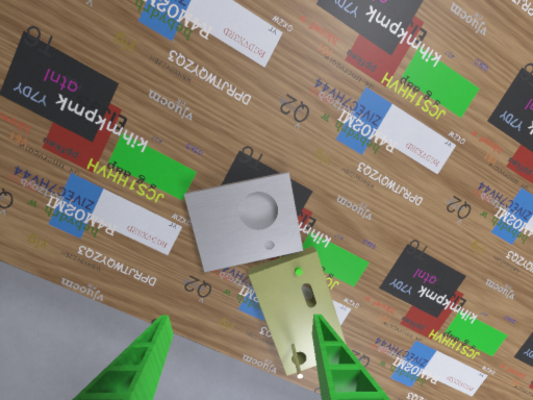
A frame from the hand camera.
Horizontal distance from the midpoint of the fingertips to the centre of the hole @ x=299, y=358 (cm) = 20 centimeters
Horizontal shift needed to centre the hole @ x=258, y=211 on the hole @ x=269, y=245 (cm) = 5 centimeters
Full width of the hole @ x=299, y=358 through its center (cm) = 2 centimeters
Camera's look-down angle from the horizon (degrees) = 79°
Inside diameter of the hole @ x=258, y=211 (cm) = 5 centimeters
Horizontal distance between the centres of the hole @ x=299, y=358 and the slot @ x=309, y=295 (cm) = 9 centimeters
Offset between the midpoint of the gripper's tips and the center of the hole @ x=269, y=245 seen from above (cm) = 4 centimeters
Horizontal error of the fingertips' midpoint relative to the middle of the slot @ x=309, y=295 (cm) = 13 centimeters
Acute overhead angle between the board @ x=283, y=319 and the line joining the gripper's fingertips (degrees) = 72°
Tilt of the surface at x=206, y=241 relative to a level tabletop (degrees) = 0°
